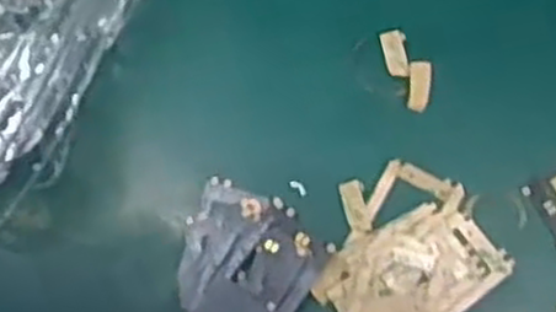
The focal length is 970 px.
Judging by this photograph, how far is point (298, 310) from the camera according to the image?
463 millimetres

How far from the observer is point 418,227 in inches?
18.34

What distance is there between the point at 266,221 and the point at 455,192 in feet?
0.306

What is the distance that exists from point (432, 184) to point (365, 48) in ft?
0.261

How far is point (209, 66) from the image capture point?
1.685 feet

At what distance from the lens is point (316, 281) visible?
0.465m

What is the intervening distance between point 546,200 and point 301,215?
120 mm

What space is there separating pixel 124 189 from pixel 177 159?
3.1 cm

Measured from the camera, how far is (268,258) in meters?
0.467

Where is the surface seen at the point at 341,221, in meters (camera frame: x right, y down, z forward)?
(0.031, 0.032, 0.472)

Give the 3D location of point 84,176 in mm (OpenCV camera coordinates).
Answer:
(-97, 10, 506)

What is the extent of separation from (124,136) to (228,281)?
0.100 m

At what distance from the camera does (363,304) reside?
461 mm

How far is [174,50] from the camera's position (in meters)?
0.517

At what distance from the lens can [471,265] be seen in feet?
1.509

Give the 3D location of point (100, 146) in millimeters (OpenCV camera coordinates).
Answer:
(-90, -5, 509)

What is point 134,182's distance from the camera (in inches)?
20.03

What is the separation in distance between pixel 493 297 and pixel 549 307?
2.7cm
